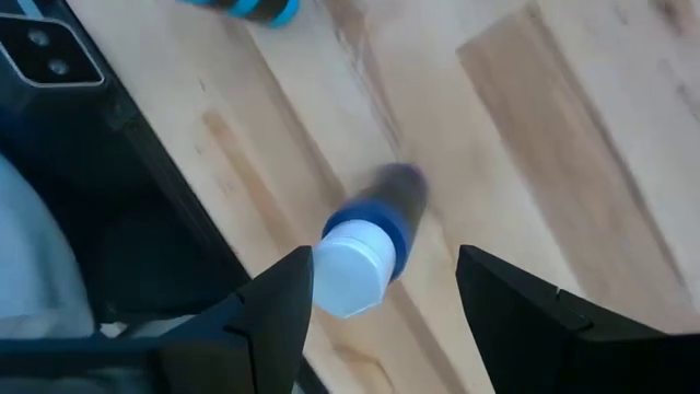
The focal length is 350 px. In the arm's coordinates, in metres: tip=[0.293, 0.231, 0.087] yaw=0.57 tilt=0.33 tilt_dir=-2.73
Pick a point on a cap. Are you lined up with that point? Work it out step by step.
Cap: pixel (352, 266)
Going straight down, the gripper lands at: (393, 251)
Error right in the picture ≈ -0.011 m
Error up in the picture ≈ -0.002 m
Picture right, in the arm's axes = (cos(yaw), sin(yaw)) = (cos(0.57), sin(0.57)) = (0.842, 0.540)
Picture up, in the arm's axes = (-sin(yaw), cos(yaw)) = (-0.540, 0.842)
Move = error right * picture right + error up * picture up = -0.011 * (0.842, 0.540) + (-0.002) * (-0.540, 0.842) = (-0.008, -0.008) m
Target = tip + move = (0.293, 0.231) + (-0.008, -0.008) = (0.285, 0.223) m
Distance to move = sqrt((-0.008)^2 + (-0.008)^2) = 0.011 m
Lined up (within 0.02 m)? 0.011 < 0.02, so yes
